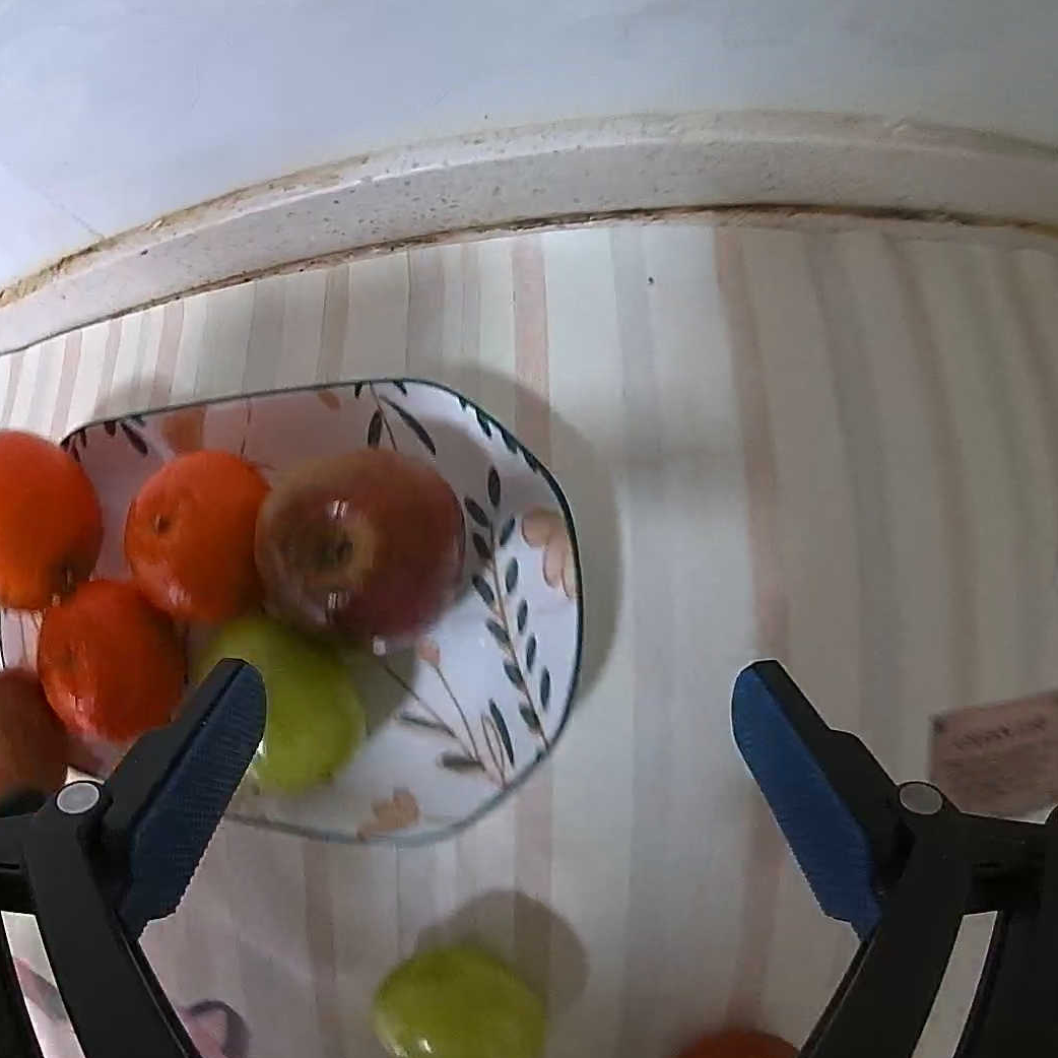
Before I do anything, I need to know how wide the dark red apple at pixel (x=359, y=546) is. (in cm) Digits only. 6.1
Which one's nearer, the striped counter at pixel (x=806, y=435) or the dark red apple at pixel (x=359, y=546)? dark red apple
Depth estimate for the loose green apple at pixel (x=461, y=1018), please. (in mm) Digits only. 144
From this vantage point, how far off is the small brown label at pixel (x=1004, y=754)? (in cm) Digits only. 16.4
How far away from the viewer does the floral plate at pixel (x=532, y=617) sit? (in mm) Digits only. 196
